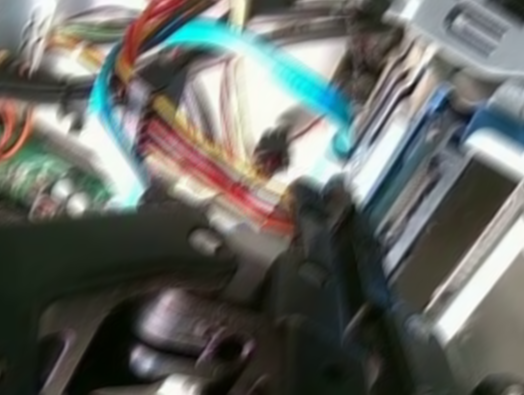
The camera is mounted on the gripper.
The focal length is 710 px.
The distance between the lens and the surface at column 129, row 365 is 11 centimetres.
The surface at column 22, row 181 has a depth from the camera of 34 centimetres.
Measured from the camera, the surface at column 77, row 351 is 10 centimetres away.
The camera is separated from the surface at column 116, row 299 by 10 centimetres.
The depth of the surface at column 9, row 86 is 27 centimetres.
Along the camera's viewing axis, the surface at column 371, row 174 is 18 centimetres out.
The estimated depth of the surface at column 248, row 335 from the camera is 11 centimetres.
